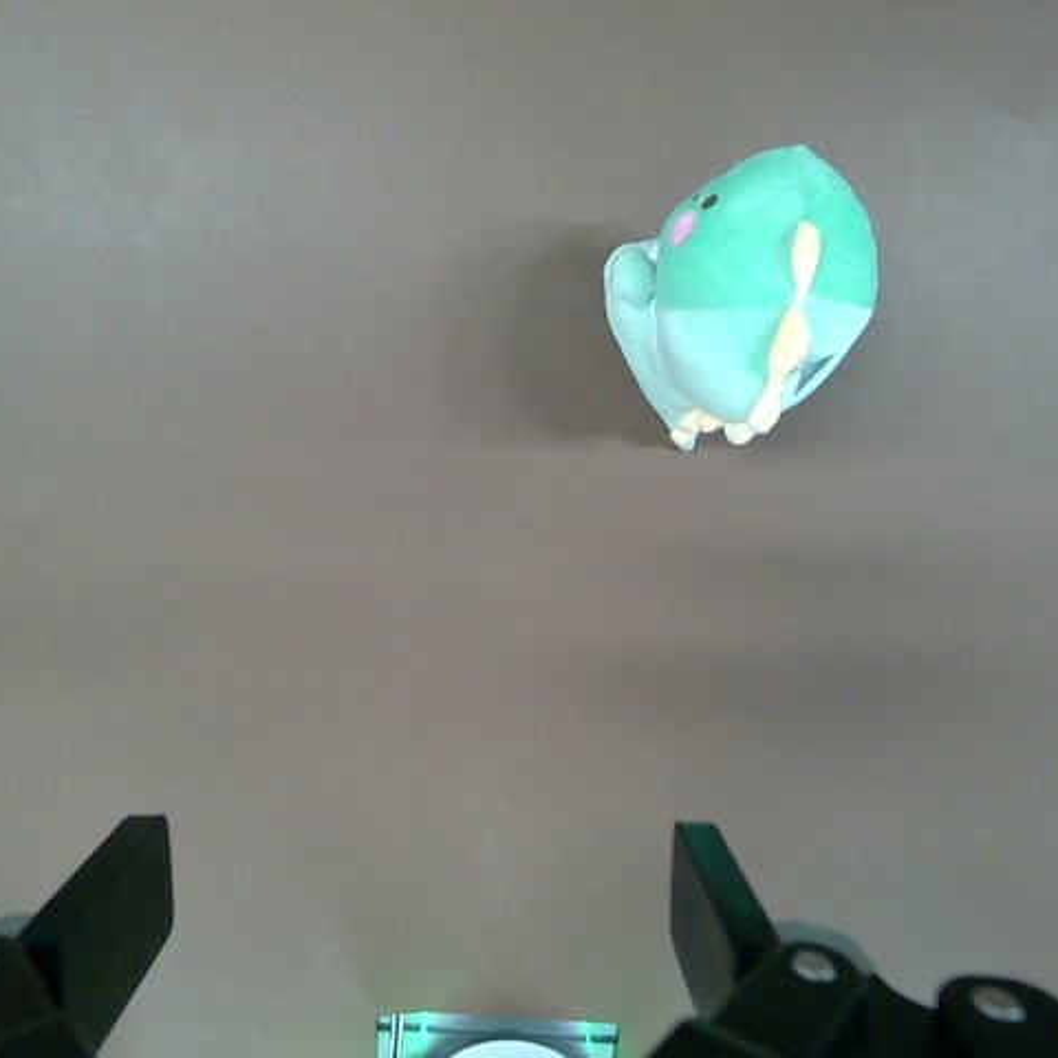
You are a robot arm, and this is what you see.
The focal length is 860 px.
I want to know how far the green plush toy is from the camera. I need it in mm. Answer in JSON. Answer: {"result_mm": 388}
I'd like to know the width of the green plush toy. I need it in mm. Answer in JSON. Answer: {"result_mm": 108}
